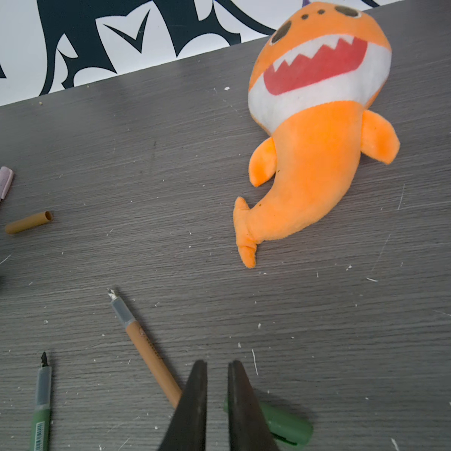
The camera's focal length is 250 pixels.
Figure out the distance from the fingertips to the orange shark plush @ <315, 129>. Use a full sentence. Right now, the orange shark plush @ <315, 129> is 0.181m from the gripper tips.
